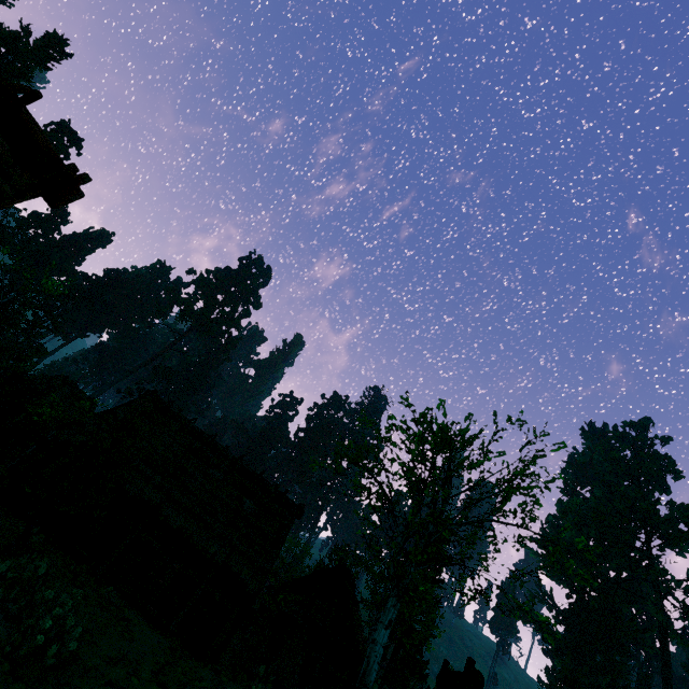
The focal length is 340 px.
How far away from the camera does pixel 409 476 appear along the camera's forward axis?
55.6 feet

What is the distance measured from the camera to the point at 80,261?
7231 centimetres

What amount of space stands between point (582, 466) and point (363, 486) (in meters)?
83.9

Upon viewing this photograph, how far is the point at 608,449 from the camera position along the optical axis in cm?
7538

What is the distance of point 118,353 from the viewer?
74.1 meters

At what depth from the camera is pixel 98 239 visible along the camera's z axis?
72.4 m

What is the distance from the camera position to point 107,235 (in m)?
73.4

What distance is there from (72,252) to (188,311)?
27.5 metres

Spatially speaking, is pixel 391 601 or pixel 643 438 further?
pixel 643 438

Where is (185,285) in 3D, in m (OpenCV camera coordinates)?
(-36.64, -13.54, 79.50)

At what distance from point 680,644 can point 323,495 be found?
5880 centimetres

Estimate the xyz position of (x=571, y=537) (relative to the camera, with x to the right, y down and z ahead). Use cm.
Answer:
(4142, 3532, 6297)

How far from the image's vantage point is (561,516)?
7150cm

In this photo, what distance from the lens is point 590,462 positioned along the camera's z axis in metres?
77.8

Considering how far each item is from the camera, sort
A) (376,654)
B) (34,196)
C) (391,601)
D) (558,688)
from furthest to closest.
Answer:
(558,688), (391,601), (376,654), (34,196)

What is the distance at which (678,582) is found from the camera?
49781 mm

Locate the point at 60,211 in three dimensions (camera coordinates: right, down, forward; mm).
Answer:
(-52031, -24386, 63188)

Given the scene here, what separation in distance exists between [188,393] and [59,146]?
4718cm

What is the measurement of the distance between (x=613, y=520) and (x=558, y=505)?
18.8 m

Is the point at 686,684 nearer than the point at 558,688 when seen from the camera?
No

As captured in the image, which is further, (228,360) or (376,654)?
(228,360)

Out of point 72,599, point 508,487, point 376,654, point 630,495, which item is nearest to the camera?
point 72,599

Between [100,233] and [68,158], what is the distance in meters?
15.5
